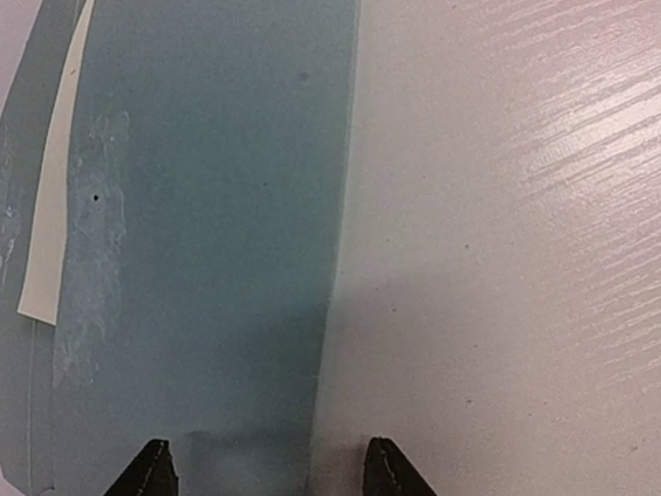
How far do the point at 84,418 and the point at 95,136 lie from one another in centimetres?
9.3

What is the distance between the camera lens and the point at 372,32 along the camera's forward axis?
0.099 m

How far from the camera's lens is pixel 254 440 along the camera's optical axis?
107 millimetres

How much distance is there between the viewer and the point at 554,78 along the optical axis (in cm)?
8.6

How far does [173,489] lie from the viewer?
0.089 m

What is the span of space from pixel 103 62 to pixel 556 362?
0.151 m

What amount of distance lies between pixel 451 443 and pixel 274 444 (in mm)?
42

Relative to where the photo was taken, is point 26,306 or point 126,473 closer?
point 126,473

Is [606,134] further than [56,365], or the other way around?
[56,365]

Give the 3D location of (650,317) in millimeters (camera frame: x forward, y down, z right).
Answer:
(79, 15, 65)

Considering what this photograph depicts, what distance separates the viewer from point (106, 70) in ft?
0.422

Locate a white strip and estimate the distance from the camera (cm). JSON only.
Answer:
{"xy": [62, 162], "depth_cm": 13.6}

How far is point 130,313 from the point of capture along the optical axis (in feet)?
0.396

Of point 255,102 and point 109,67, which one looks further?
point 109,67

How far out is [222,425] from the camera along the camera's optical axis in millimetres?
110

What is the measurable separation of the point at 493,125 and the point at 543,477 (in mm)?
75

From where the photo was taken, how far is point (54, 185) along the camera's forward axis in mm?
138

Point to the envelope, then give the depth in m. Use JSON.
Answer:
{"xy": [206, 176], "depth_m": 0.112}

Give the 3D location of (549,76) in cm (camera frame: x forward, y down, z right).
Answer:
(8.6, -3.5, 4.7)
